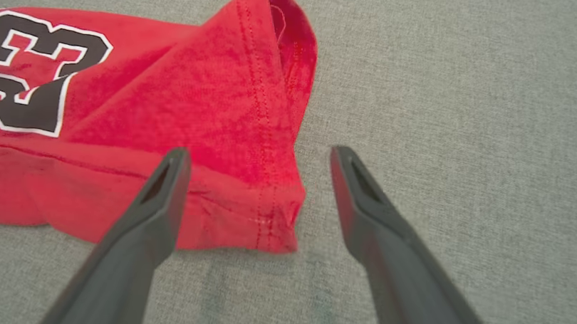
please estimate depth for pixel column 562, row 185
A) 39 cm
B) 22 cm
B
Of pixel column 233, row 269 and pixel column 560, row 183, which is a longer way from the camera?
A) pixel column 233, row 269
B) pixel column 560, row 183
B
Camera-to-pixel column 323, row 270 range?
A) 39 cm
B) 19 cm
B
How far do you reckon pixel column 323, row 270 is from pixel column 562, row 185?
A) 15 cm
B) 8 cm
A
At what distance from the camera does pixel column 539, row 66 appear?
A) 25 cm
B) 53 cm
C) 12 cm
A
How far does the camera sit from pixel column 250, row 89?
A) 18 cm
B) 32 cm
A
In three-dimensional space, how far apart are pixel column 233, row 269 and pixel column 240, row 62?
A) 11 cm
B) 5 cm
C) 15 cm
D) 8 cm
A
